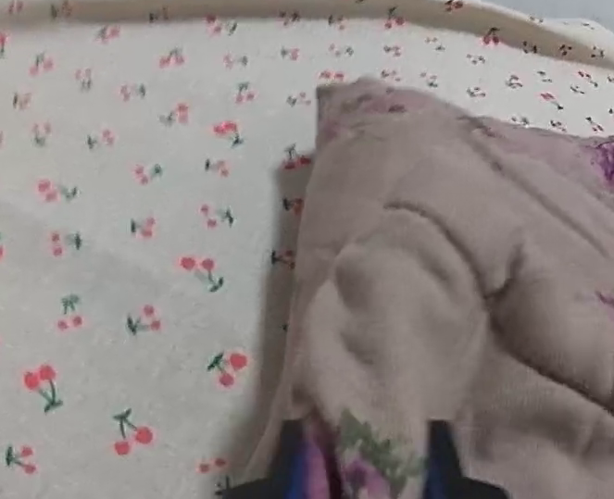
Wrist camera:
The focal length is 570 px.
**How far does the camera sit from the surface at [13, 87]? (in millimetres) Answer in JSON.**
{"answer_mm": 273}

**Is the surface at [11, 83] located more distant from the camera compared to the surface at [488, 367]? Answer in JSON.**
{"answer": true}

**Give the depth of the surface at [524, 375] relative to the camera. (in millimetres) Answer in JSON.**
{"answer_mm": 147}

**Please report the distance between the lens and the surface at [164, 57]. (in millimetres) Answer in JSON.**
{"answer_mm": 304}

